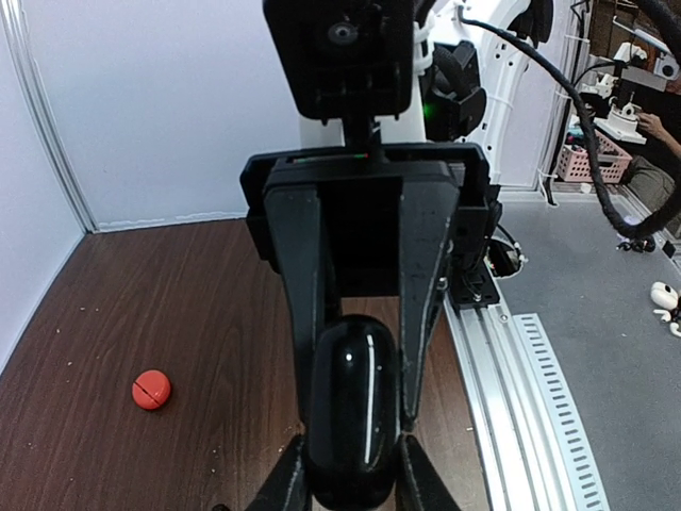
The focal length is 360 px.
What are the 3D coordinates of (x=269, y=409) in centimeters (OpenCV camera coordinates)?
(-8.8, 15.7, 36.7)

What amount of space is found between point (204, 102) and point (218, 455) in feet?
1.79

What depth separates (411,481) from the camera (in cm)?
6.8

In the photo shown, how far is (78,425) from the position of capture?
0.33 m

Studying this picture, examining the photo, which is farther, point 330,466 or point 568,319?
point 568,319

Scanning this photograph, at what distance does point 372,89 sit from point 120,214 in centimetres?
79.4

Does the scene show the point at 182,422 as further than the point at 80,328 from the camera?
No

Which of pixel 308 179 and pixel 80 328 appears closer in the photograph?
pixel 308 179

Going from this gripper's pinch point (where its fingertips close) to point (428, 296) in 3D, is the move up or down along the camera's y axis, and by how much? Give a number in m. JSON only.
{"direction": "up", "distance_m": 0.044}

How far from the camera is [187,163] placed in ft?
2.04

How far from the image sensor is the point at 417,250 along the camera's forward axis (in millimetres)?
105

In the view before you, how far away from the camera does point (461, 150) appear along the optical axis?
130 millimetres

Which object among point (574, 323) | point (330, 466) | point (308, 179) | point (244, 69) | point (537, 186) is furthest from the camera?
point (537, 186)

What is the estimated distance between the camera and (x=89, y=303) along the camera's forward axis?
48.9cm

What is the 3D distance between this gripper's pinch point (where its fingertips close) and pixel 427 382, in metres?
0.31

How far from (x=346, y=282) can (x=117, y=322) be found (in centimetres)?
47.0

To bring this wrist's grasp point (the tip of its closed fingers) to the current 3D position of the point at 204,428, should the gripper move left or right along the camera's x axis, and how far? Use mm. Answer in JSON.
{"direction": "left", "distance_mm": 161}

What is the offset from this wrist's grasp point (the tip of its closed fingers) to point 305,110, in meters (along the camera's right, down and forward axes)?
(-0.014, -0.098, 0.003)

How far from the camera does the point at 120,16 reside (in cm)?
42.2

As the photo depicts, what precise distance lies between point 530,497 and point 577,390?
147 millimetres

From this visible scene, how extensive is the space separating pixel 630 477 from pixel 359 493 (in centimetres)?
40.3

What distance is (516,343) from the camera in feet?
1.35

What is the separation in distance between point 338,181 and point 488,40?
0.25 metres

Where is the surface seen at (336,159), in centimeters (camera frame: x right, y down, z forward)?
(-0.5, -4.1, 13.2)

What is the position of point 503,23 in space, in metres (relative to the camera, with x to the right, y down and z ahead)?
(0.147, -0.231, 0.266)

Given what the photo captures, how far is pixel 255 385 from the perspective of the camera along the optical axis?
0.39m

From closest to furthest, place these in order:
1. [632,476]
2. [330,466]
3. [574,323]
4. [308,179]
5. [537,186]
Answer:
[330,466], [308,179], [632,476], [574,323], [537,186]
